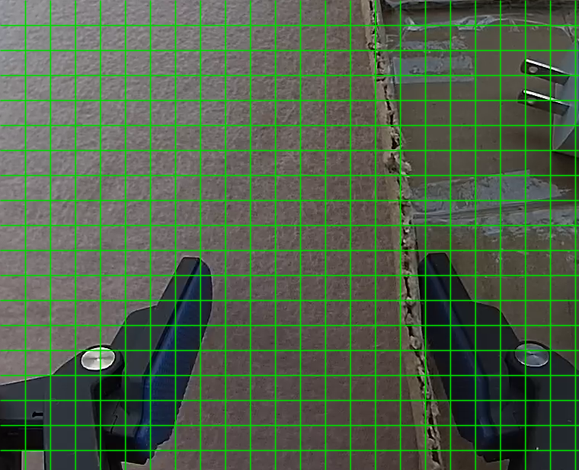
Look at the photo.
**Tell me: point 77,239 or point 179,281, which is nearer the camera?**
Out of point 77,239 and point 179,281, closest to the camera is point 179,281.

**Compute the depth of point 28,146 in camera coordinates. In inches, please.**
Looking through the camera, point 28,146 is about 6.3 inches away.

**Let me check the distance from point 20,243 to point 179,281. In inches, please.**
A straight line from point 20,243 to point 179,281 would be 3.1 inches long.

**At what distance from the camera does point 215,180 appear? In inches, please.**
From the viewpoint of this photo, point 215,180 is 5.8 inches away.

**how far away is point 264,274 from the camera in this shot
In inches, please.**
Measured from the camera, point 264,274 is 5.4 inches away.

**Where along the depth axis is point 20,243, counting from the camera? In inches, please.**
The distance between the lens and point 20,243 is 5.8 inches.

